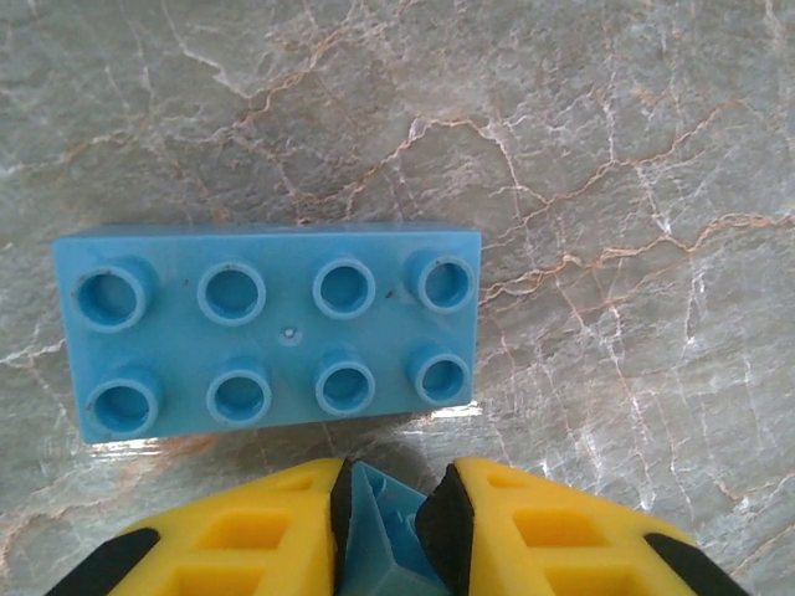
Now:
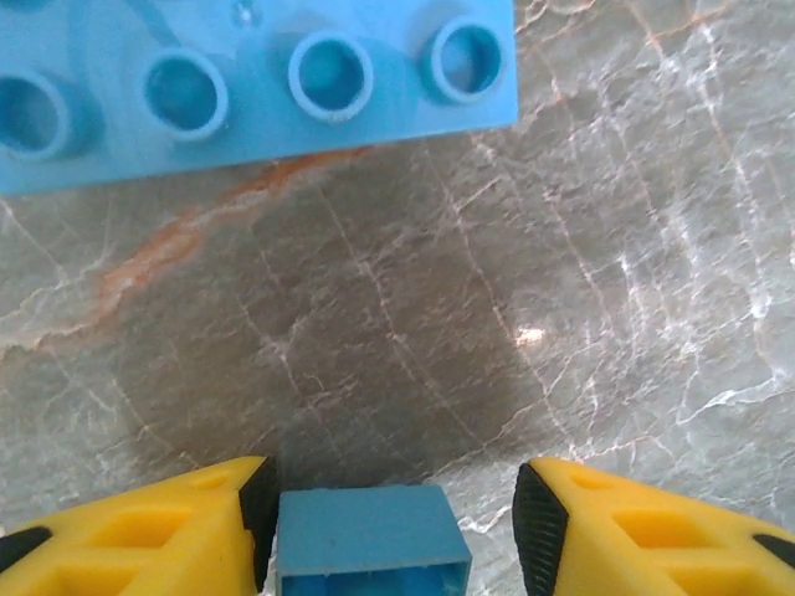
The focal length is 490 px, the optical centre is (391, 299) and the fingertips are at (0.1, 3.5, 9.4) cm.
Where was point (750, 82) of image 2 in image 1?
[644, 345]
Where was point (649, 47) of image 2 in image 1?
[573, 319]
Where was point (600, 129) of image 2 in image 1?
[534, 372]
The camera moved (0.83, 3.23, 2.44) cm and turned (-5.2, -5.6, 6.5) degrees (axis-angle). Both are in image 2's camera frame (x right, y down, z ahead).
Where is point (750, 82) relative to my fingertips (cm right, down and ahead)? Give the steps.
Match in image 1: (644, 345)
Lens distortion: small
Corrected for the turn = (644, 345) rotated by (5.2, 5.6, -6.5) degrees = (709, 268)
Disparity in y = 268 − 82 = 186 px
Pixels from centre = 268 − 299 = -31 px
Depth = (focal length × move down − pixels from centre × move ahead) ÷ disparity = (490 × 3.23 − (-31) × 2.44) ÷ 186 = (1582.7 − (-75.64)) ÷ 186 = 1658.34 ÷ 186 = 8.9 cm
Right of the camera = (x − centre x) × depth ÷ focal length = (750 − 391) × 8.9 ÷ 490 = 6.5 cm
Down from the camera = (y − centre y) × depth ÷ focal length = (82 − 299) × 8.9 ÷ 490 = -3.9 cm
From the fingertips = (right, down, depth) − fingertips = (6.5, -3.9, 8.9) − (0.1, 3.5, 9.4) = (6.4, -7.4, -0.5) cm
Between the fingers? no
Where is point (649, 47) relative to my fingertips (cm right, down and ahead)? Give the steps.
Match in image 1: (573, 319)
Lens distortion: small
Corrected for the turn = (573, 319) rotated by (5.2, 5.6, -6.5) degrees = (629, 250)
Disparity in y = 250 − 47 = 203 px
Pixels from centre = 250 − 299 = -49 px
Depth = (focal length × move down − pixels from centre × move ahead) ÷ disparity = (490 × 3.23 − (-49) × 2.44) ÷ 203 = (1582.7 − (-119.56)) ÷ 203 = 1702.26 ÷ 203 = 8.4 cm
Right of the camera = (x − centre x) × depth ÷ focal length = (649 − 391) × 8.4 ÷ 490 = 4.4 cm
Down from the camera = (y − centre y) × depth ÷ focal length = (47 − 299) × 8.4 ÷ 490 = -4.3 cm
From the fingertips = (right, down, depth) − fingertips = (4.4, -4.3, 8.4) − (0.1, 3.5, 9.4) = (4.3, -7.8, -1.0) cm
Between the fingers? no
